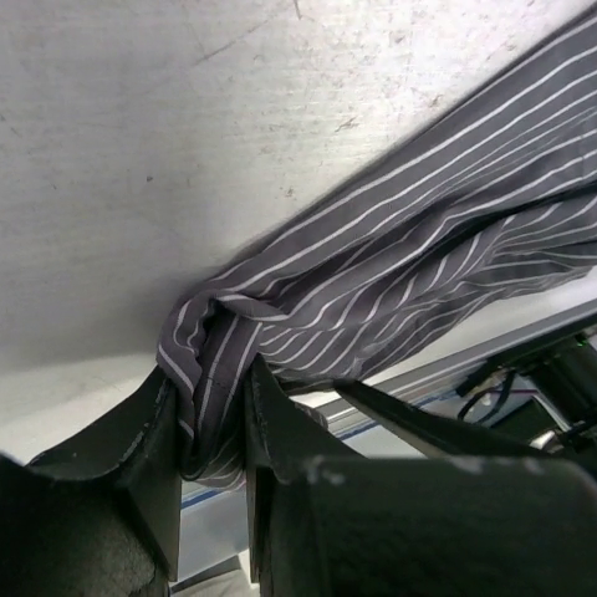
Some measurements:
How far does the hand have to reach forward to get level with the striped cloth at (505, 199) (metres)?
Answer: Around 0.04 metres.
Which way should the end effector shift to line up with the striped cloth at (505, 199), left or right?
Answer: Right.
